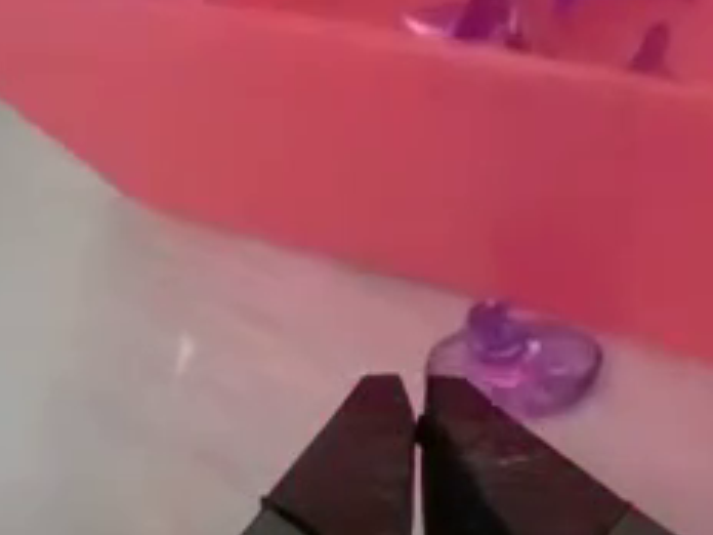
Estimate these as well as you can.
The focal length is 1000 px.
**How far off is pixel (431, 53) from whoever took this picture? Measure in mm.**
Looks like 87 millimetres.

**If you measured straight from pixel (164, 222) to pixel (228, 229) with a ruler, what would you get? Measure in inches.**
I get 0.6 inches.

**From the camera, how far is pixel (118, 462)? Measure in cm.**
It's 15.4 centimetres away.

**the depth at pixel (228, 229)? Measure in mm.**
167 millimetres from the camera.

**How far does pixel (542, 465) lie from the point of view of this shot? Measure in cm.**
That's 8.4 centimetres.

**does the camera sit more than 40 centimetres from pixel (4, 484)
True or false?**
False.

